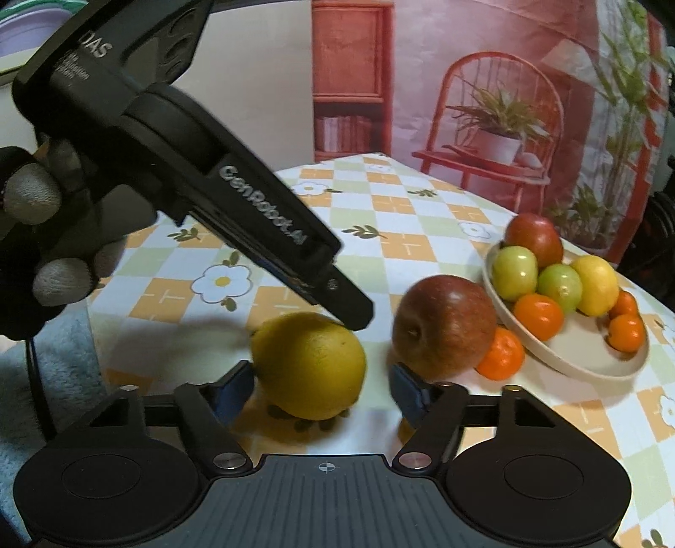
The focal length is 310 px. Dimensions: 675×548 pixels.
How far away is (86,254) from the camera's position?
4.24 inches

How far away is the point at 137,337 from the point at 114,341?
2.3cm

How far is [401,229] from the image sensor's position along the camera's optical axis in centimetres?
35.4

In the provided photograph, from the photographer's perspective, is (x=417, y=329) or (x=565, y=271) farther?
(x=565, y=271)

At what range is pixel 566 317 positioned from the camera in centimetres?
23.0

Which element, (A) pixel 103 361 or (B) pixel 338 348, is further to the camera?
(A) pixel 103 361

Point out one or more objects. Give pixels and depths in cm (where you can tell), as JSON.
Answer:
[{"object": "loose red apple", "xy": [445, 327], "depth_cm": 15.7}, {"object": "tablecloth", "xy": [380, 219], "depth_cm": 37.2}, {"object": "lemon", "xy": [597, 285]}, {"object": "shallow beige bowl", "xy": [591, 358]}, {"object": "large yellow fruit", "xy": [310, 365], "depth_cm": 13.2}, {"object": "small orange", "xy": [502, 354], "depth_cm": 17.8}]

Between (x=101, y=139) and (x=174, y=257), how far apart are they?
0.809 feet

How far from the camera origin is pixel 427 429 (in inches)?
2.81

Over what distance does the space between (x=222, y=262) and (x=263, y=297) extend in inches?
2.78

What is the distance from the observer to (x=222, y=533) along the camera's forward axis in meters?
0.036

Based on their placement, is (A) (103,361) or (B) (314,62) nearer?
(A) (103,361)

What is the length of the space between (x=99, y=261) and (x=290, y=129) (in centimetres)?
114.0

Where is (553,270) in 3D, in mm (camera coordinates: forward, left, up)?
(216, -196, 21)

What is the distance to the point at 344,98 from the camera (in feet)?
2.370

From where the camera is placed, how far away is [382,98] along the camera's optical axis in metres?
0.709

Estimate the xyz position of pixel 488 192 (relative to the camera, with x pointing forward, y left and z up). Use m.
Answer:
(0.831, -0.505, 0.313)

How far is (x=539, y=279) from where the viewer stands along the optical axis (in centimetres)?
22.4
